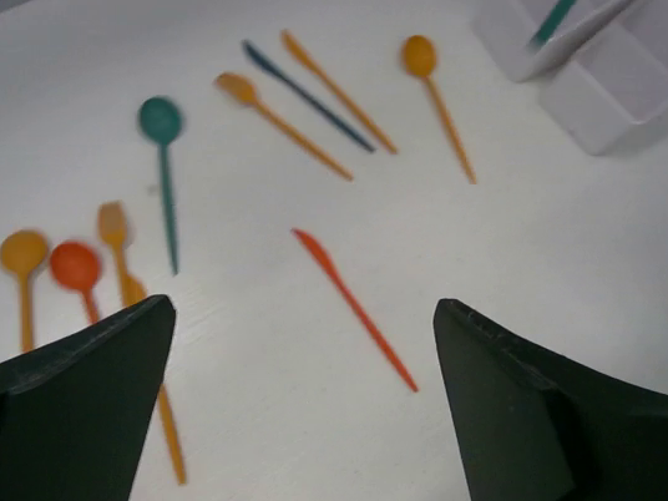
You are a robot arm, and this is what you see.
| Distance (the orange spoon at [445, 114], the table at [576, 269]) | 8.3 inches |
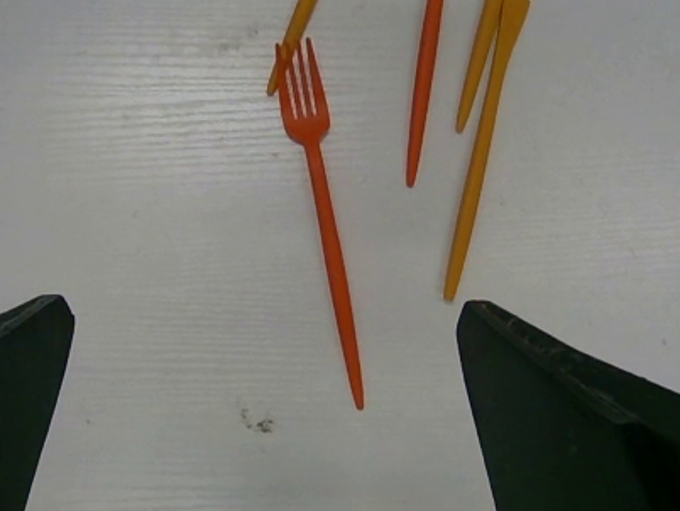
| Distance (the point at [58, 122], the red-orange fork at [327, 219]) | 5.5 inches |
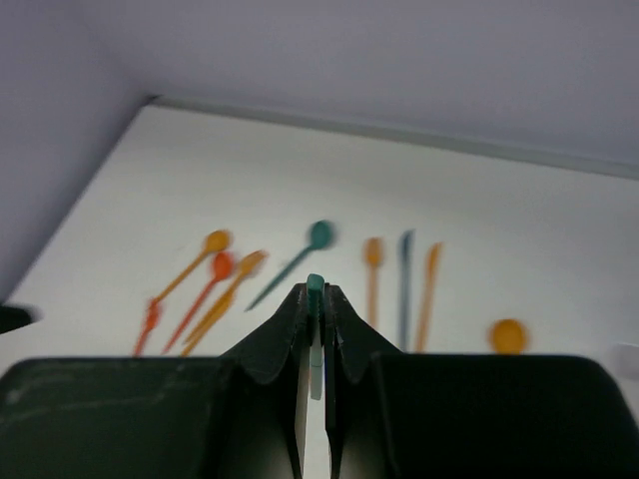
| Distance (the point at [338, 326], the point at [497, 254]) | 19.1 inches |
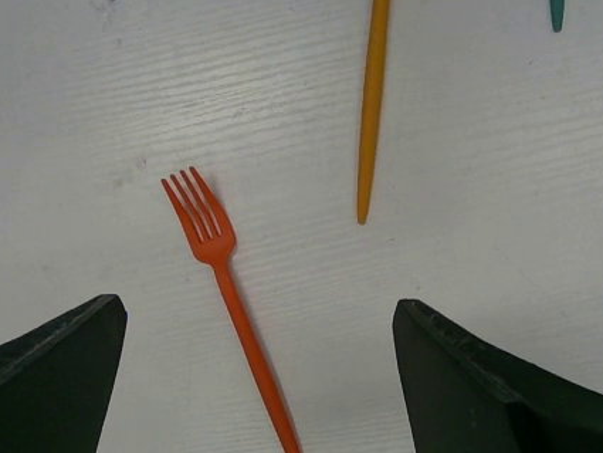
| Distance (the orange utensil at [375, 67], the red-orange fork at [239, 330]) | 5.5 inches |
